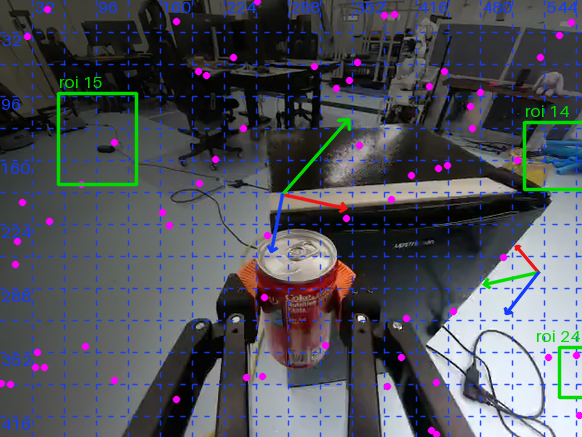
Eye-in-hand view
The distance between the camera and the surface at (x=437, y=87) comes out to 286.3 centimetres.
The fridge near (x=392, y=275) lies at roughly 40.9 centimetres from the camera.
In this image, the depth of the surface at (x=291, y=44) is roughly 230.4 centimetres.
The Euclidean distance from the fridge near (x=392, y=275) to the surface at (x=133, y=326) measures 112.7 centimetres.
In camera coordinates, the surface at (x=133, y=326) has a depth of 97.6 centimetres.
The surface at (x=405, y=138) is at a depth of 58.4 centimetres.
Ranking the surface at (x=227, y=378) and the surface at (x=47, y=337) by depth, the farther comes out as the surface at (x=47, y=337).
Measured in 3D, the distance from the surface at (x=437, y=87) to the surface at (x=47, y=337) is 416.6 centimetres.
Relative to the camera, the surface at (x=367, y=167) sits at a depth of 45.2 centimetres.
